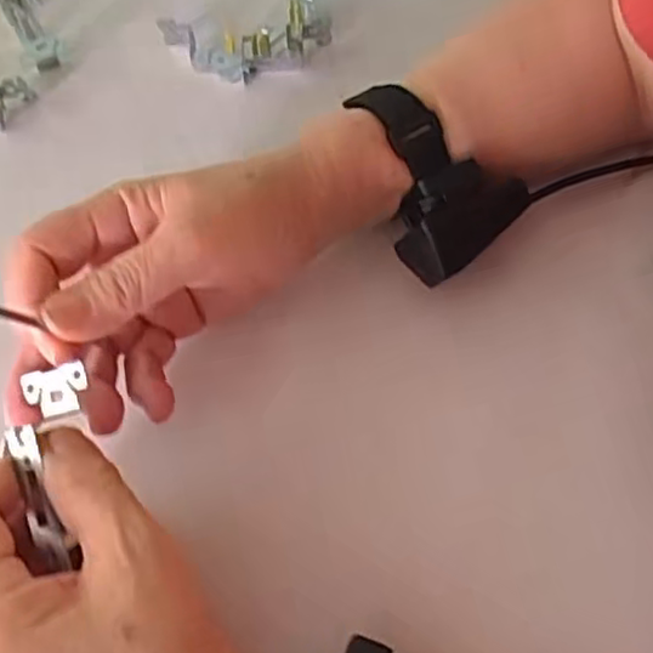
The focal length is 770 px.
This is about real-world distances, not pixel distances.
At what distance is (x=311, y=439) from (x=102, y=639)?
142 millimetres

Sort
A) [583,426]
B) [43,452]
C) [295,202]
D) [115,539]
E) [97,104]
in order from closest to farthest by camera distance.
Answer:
[115,539] < [43,452] < [295,202] < [583,426] < [97,104]

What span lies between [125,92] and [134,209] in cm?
18.1

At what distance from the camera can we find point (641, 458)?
14.62 inches

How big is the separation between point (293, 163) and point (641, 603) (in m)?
0.250

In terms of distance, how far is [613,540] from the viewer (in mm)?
358

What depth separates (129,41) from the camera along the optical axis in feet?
1.683

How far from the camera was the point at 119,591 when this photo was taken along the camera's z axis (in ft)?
0.853

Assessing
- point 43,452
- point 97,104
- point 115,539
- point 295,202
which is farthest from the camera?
point 97,104

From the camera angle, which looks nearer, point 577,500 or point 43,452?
point 43,452

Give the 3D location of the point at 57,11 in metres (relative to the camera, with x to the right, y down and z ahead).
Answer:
(-0.180, -0.211, 0.514)

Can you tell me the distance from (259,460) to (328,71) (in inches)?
9.91

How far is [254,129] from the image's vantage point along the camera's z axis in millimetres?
471

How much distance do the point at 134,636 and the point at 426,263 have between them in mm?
203

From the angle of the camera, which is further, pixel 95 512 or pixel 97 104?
pixel 97 104

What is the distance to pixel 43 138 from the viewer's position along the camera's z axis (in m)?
0.459

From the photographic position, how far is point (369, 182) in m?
0.366

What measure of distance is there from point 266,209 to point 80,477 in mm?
129

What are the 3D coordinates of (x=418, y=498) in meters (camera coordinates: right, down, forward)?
(0.043, 0.080, 0.368)

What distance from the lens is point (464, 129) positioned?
0.373 metres

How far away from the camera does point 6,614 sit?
0.255 m

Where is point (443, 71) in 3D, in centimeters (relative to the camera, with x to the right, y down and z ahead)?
(6.1, -13.2, 38.7)

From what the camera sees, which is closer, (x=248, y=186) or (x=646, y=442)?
(x=248, y=186)
